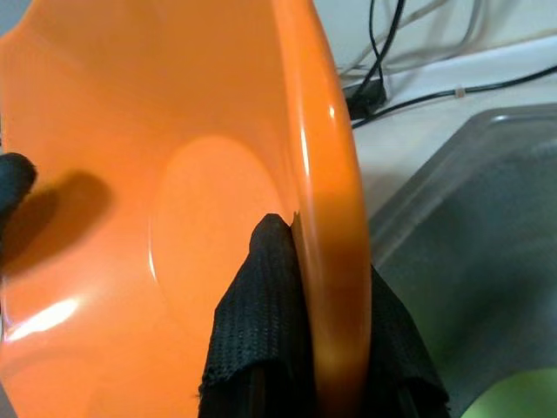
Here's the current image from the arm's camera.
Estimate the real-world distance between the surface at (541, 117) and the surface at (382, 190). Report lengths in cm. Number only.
13.7
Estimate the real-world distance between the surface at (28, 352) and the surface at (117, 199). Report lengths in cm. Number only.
9.0
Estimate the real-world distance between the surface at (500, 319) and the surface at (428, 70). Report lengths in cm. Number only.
28.4
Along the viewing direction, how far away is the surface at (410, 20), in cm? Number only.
39.2
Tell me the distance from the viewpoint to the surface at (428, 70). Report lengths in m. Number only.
0.413
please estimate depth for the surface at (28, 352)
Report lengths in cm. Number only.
17.8
